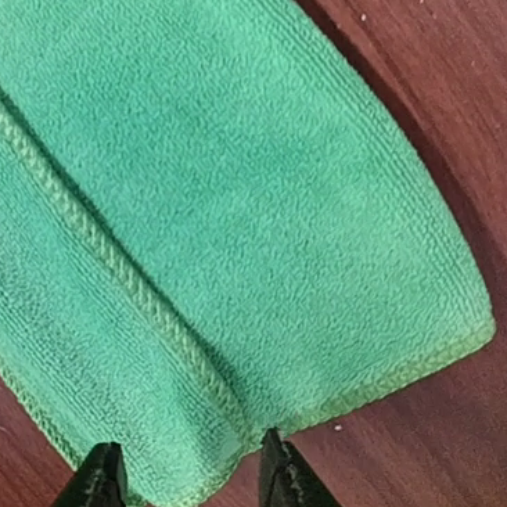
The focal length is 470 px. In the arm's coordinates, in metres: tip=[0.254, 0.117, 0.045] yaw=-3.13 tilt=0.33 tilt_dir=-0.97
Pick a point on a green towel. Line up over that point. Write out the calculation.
Green towel: pixel (168, 209)
Where the gripper would land: (211, 404)
Offset right in the image ~ -0.010 m
Offset up in the image ~ 0.052 m
Image right, in the arm's axes = (cos(yaw), sin(yaw)) = (cos(-3.13), sin(-3.13)) = (-1.000, -0.012)
Image up, in the arm's axes = (-sin(yaw), cos(yaw)) = (0.012, -1.000)
Move = offset right * image right + offset up * image up = -0.010 * (-1.000, -0.012) + 0.052 * (0.012, -1.000) = (0.011, -0.052) m
New position = tip + move = (0.254, 0.117) + (0.011, -0.052) = (0.265, 0.065) m
Length of the move = sqrt(0.011**2 + (-0.052)**2) = 0.053 m
Already lined up (within 0.02 m)? 0.053 >= 0.02, so no
